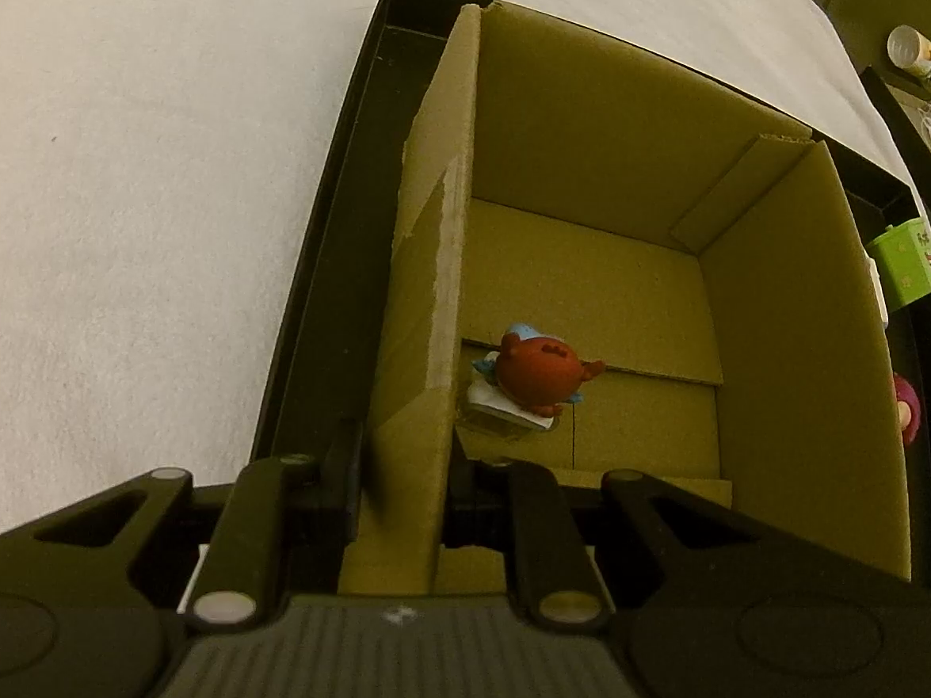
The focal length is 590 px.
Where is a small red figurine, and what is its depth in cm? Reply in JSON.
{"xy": [537, 371], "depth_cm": 17.8}
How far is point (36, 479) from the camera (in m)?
0.181
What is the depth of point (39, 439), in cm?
18.8
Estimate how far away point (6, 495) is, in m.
0.176
